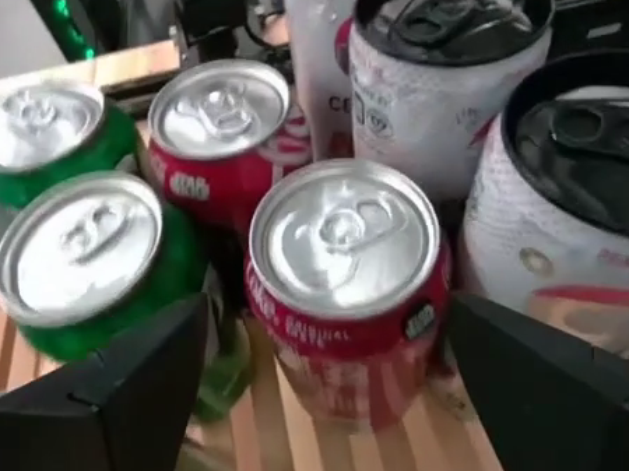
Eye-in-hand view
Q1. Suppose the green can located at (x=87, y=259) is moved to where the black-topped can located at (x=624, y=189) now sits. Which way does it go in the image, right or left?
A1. Right.

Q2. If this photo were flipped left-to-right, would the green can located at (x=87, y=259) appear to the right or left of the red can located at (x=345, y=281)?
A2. Right.

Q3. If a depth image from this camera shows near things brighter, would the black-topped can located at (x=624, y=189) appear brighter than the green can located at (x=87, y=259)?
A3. Yes.

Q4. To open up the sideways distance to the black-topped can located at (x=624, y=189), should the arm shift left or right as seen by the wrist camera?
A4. Left.

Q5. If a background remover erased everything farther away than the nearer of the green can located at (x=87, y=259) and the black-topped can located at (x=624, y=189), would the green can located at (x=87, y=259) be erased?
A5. Yes.

